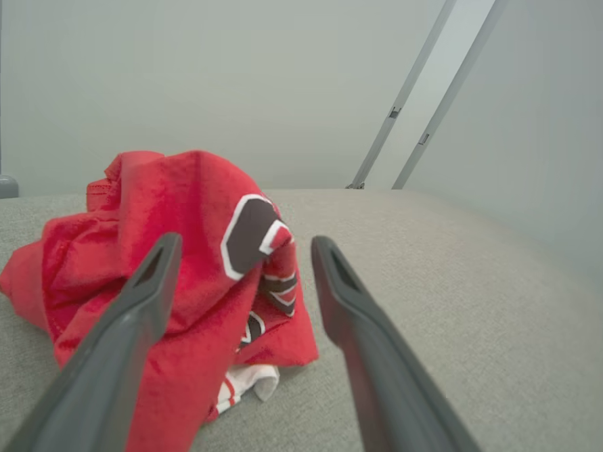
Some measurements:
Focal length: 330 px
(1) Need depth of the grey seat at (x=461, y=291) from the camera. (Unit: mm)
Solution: Around 398 mm.
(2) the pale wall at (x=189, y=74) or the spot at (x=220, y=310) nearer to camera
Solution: The spot at (x=220, y=310).
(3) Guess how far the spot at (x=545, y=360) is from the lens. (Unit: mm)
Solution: Around 345 mm.
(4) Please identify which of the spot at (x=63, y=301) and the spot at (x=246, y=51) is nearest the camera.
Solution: The spot at (x=63, y=301).
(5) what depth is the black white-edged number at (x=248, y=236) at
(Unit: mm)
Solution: Around 120 mm.
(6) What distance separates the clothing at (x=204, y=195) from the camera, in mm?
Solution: Around 134 mm.
